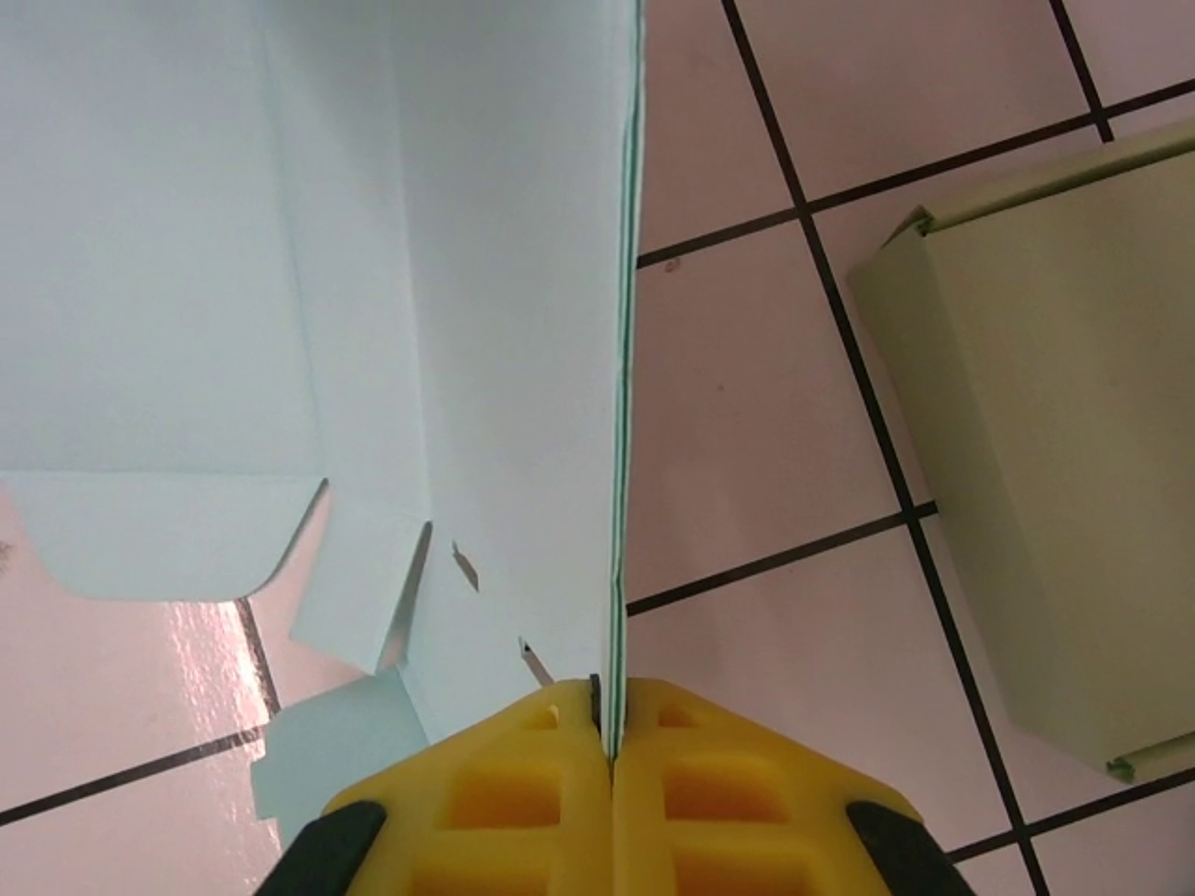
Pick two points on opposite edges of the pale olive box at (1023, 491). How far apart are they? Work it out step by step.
Real size ≈ 15.3 cm
Endpoints: (1023, 174), (1023, 727)
Apparent size = 727 - 174 = 553 px
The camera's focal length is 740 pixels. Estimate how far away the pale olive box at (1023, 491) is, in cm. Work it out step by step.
Depth = focal length × real size / apparent size = 740 × 15.3 / 553 = 20.5 cm
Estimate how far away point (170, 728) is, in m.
0.217
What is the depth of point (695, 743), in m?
0.073
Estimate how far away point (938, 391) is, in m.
0.201
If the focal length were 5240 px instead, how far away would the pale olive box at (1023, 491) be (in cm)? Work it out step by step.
Depth = focal length × real size / apparent size = 5240 × 15.3 / 553 = 145.0 cm
